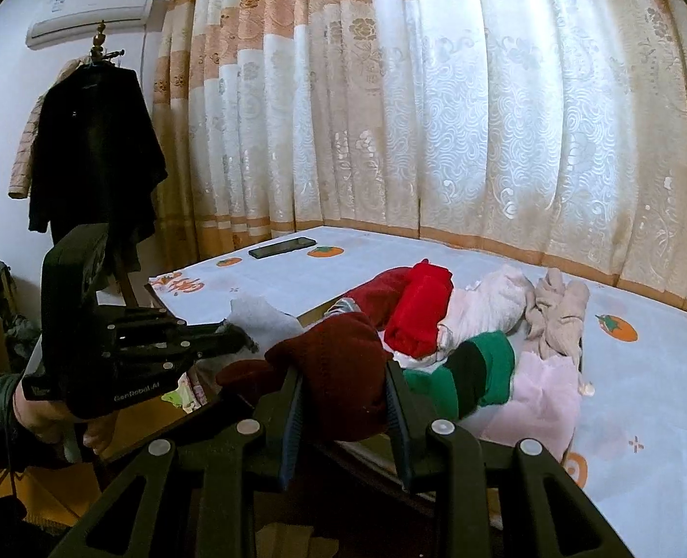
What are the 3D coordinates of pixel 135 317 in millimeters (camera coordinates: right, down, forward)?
(-176, 31, 208)

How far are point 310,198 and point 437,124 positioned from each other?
1.585ft

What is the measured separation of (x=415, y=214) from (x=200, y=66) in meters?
1.287

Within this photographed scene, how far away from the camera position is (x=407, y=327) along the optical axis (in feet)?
0.978

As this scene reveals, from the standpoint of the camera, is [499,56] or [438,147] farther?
[438,147]

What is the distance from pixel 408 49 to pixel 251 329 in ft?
2.336

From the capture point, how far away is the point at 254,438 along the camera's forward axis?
0.223 ft

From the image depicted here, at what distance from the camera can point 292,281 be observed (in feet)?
1.747

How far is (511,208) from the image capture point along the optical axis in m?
0.566

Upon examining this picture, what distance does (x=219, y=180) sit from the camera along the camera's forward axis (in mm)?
1206

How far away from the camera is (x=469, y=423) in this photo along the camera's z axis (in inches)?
8.58

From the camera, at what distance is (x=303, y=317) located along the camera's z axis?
0.358 meters

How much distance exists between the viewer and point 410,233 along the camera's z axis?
77.1 cm

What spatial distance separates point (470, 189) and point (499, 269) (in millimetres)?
354

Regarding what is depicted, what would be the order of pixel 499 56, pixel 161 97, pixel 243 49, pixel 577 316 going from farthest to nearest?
pixel 161 97 → pixel 243 49 → pixel 499 56 → pixel 577 316

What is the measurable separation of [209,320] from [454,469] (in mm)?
418

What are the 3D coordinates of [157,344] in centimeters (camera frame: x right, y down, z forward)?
(-13.5, 4.6, 18.4)

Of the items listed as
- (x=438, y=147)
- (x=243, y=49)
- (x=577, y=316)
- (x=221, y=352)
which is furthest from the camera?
(x=243, y=49)

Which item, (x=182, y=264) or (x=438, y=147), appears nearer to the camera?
(x=438, y=147)

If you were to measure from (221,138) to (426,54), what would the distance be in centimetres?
92.0

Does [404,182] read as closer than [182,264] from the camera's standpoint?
Yes

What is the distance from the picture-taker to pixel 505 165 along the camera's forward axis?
1.750 ft

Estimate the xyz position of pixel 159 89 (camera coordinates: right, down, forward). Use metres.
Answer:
(-1.030, -1.083, 1.200)
